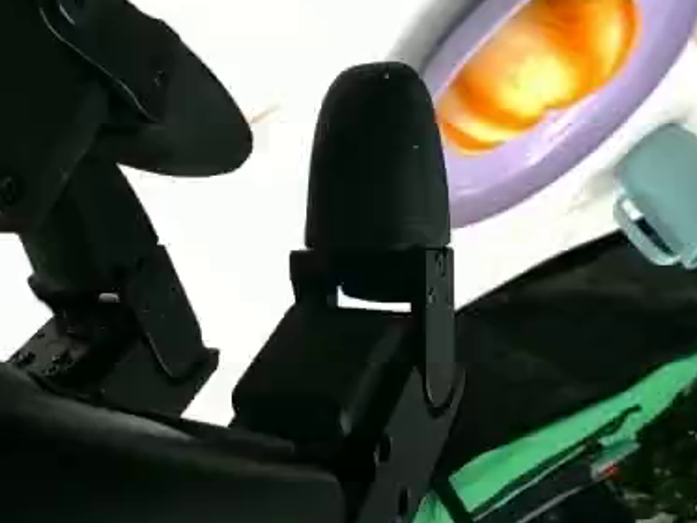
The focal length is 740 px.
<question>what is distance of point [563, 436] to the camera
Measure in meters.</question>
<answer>1.05</answer>
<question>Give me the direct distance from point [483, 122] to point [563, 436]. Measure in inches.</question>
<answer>32</answer>
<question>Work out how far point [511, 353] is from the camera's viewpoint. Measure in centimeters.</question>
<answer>101</answer>
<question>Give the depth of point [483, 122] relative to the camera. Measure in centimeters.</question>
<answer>35</answer>
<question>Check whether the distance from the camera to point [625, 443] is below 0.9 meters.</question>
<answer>No</answer>
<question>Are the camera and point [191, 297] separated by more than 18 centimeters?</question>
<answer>Yes</answer>
